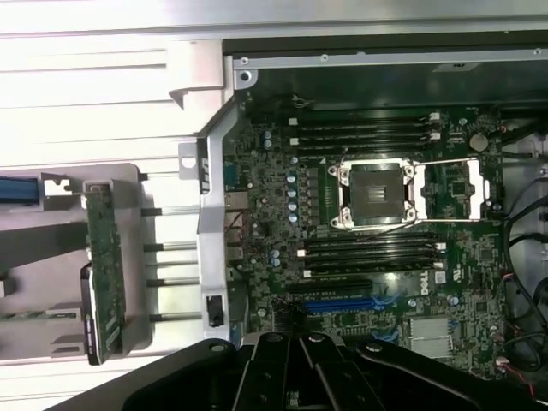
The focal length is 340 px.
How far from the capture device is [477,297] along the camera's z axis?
36.9 cm

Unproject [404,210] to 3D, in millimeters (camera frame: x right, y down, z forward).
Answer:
(141, 1, 361)

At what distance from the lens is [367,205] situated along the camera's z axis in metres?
0.360

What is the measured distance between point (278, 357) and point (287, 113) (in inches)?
11.55

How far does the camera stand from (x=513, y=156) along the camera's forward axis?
14.81 inches

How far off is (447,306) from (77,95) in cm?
47.1

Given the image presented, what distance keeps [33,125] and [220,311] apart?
0.323 m

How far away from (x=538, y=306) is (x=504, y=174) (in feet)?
0.489

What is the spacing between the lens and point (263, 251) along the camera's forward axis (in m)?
0.360

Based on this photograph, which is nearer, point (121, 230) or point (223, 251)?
point (223, 251)

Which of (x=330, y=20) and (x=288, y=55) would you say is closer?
(x=288, y=55)

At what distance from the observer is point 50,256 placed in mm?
309

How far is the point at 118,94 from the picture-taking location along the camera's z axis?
37.2 centimetres

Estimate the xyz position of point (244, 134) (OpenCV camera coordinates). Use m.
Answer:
(-0.030, -0.080, 0.357)

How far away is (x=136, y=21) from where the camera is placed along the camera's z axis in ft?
1.215

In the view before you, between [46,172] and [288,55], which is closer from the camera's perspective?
[288,55]

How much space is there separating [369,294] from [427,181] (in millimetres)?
138

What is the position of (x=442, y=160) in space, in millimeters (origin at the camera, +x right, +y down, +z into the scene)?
(182, -53, 361)

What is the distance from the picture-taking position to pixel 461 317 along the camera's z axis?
0.369 meters

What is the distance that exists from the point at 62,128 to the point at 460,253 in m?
0.461

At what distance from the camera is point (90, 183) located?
1.076 feet
